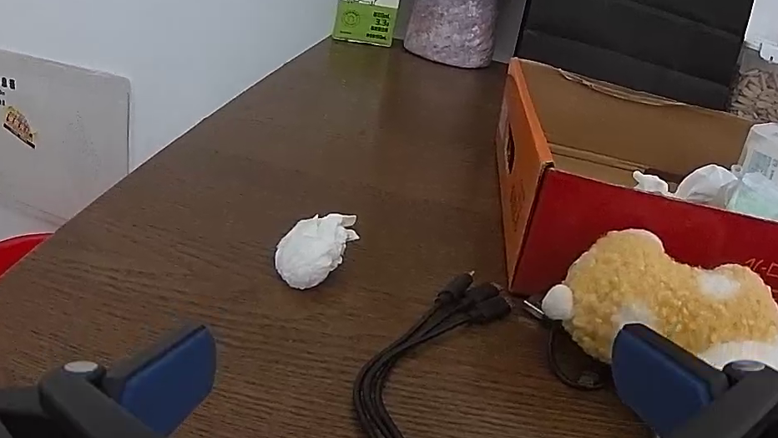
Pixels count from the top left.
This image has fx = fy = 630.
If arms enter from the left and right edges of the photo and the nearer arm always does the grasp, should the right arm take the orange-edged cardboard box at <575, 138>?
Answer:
Yes.
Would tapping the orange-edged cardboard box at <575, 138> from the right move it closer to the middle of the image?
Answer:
Yes.
